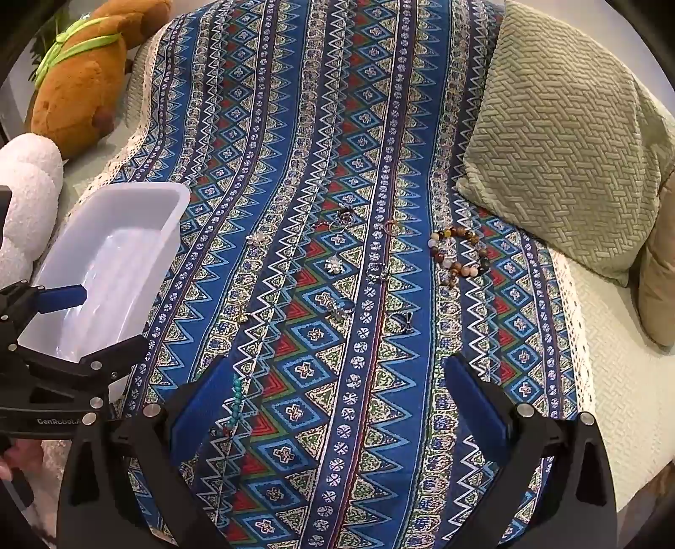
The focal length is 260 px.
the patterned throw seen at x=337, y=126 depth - 0.328 m
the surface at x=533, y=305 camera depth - 0.231 m
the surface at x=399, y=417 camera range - 0.182 m
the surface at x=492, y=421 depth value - 0.063 m
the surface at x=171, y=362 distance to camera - 0.206 m
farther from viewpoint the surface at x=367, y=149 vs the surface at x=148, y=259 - the surface at x=367, y=149
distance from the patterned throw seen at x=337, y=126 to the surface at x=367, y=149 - 0.056 m
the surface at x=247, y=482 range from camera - 0.150 m
